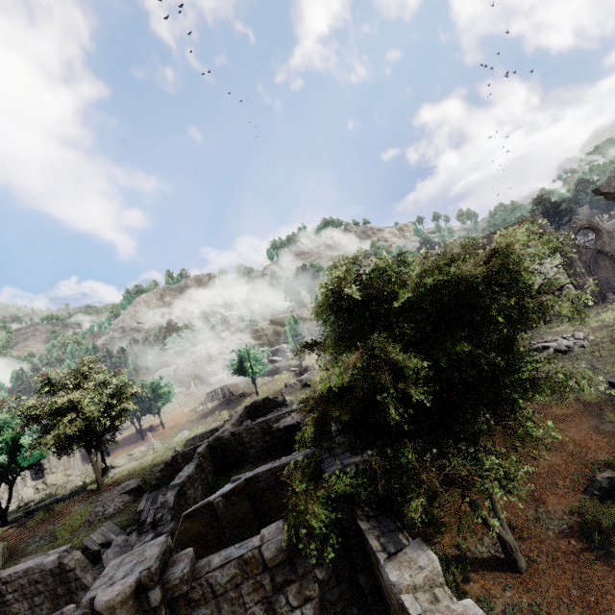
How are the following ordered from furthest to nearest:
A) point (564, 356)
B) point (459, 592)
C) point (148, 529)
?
point (564, 356) → point (148, 529) → point (459, 592)

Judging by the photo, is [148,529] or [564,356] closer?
[148,529]

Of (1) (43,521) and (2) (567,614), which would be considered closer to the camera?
(2) (567,614)

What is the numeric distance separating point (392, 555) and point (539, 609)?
6.09 m

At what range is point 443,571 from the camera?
9102 millimetres

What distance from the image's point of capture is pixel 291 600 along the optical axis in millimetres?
6340

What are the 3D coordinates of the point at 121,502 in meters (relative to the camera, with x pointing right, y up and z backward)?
(-13.10, -13.71, -21.67)

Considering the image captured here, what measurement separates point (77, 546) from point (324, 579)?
19.8 m

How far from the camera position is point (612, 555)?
838 cm

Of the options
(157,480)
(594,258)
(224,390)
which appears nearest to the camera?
(157,480)

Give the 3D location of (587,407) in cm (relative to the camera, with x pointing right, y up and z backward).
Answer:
(1314, -471, -1442)

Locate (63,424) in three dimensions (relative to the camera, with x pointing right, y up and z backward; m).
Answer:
(-17.92, -8.59, -22.62)

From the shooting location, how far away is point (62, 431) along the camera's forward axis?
22.4 meters

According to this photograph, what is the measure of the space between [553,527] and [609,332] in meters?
17.5

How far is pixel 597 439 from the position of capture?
12438mm

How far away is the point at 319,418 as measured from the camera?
8109mm

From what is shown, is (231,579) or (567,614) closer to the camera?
(231,579)

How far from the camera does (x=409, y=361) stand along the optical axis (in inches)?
231

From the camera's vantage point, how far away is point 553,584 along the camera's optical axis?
325 inches

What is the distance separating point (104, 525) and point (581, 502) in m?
25.5

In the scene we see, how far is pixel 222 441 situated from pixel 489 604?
695 inches

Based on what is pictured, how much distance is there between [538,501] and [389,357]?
970 cm

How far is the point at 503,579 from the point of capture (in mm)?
8828
